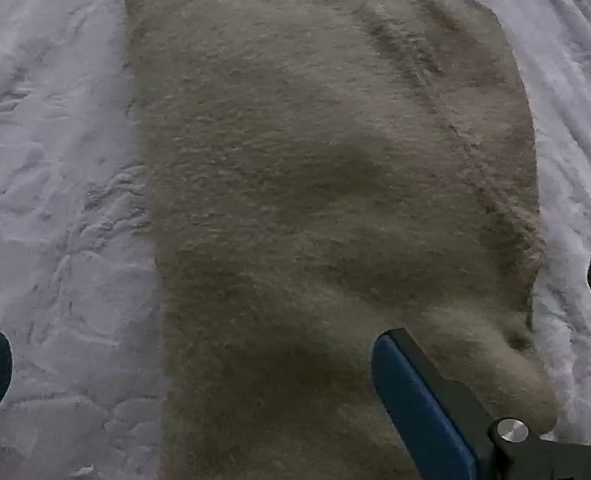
Is a taupe fuzzy garment visible? Answer yes or no.
Yes.

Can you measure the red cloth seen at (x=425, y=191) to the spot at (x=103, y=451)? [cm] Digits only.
Not in frame.

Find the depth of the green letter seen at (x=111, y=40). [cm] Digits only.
Not found.

